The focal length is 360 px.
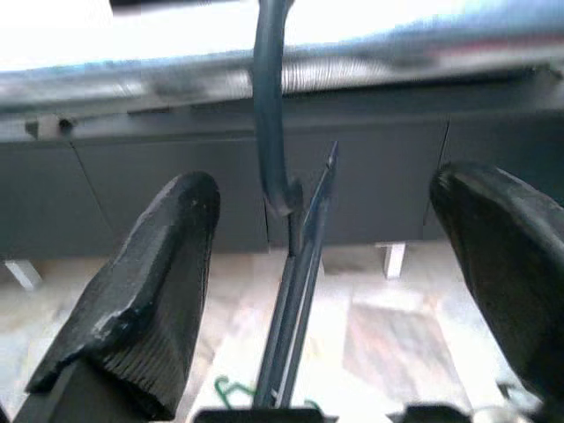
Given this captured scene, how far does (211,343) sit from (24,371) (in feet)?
1.57

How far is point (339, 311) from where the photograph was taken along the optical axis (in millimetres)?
1005

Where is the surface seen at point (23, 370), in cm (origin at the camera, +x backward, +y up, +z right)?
(-91.2, -41.9, -66.6)

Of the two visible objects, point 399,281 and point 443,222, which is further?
point 399,281

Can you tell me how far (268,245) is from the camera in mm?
812

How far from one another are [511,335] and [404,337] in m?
0.94

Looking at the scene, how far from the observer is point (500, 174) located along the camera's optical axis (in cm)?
8.1

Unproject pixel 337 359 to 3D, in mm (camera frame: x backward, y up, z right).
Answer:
(-888, -379, 136)

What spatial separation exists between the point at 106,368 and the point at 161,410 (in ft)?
0.05

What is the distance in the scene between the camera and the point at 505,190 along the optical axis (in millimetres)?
74

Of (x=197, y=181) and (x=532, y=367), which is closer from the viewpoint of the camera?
(x=532, y=367)

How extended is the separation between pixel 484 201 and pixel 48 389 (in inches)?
3.50

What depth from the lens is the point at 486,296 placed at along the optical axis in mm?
80

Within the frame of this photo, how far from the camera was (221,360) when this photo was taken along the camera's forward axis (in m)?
0.89

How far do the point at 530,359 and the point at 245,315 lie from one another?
97.9 centimetres

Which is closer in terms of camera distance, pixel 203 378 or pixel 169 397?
pixel 169 397

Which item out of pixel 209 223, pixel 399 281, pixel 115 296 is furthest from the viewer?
pixel 399 281

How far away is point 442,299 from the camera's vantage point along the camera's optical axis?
101.1 cm

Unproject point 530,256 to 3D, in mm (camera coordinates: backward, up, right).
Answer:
(-64, -9, 44)

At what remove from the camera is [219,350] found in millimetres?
913

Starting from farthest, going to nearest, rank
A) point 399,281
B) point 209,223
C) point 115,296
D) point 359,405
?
point 399,281 → point 359,405 → point 209,223 → point 115,296

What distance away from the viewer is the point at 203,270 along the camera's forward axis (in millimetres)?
83

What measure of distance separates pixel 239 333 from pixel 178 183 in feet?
3.05
